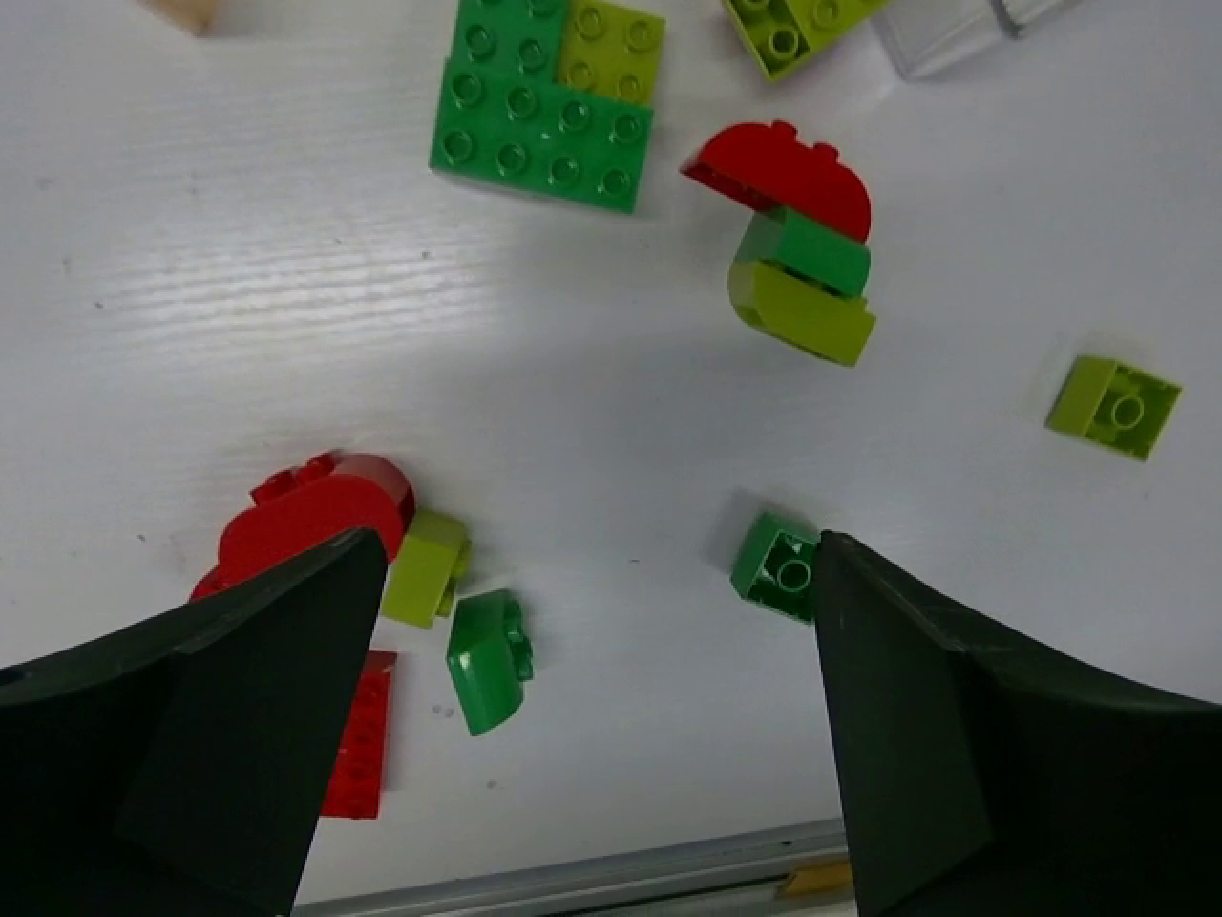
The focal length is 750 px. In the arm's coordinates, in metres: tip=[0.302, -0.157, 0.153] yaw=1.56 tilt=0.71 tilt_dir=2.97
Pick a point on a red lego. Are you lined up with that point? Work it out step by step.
Red lego: at (757, 163)
Spot straight below the gripper: (547, 442)
Gap right in the image ~ 0.066 m
Gap up in the image ~ 0.096 m
Image right, in the arm's axes = (cos(yaw), sin(yaw)) = (cos(1.56), sin(1.56)) = (0.011, 1.000)
Image up, in the arm's axes = (-sin(yaw), cos(yaw)) = (-1.000, 0.011)
Move = gap right * image right + gap up * image up = 0.066 * (0.011, 1.000) + 0.096 * (-1.000, 0.011) = (-0.095, 0.067) m
New position = tip + move = (0.302, -0.157) + (-0.095, 0.067) = (0.207, -0.090) m
Length of the move = sqrt((-0.095)**2 + 0.067**2) = 0.116 m
Lined up (within 0.02 m)? 0.116 >= 0.02, so no
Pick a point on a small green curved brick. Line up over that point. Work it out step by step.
Small green curved brick: at (489, 658)
Spot straight below the gripper: (547, 442)
Gap right in the image ~ -0.022 m
Gap up in the image ~ -0.070 m
Image right, in the arm's axes = (cos(yaw), sin(yaw)) = (cos(1.56), sin(1.56)) = (0.011, 1.000)
Image up, in the arm's axes = (-sin(yaw), cos(yaw)) = (-1.000, 0.011)
Move = gap right * image right + gap up * image up = -0.022 * (0.011, 1.000) + (-0.070) * (-1.000, 0.011) = (0.070, -0.023) m
New position = tip + move = (0.302, -0.157) + (0.070, -0.023) = (0.372, -0.180) m
Length of the move = sqrt(0.070**2 + (-0.023)**2) = 0.074 m
Already lined up (within 0.02 m)? 0.074 >= 0.02, so no
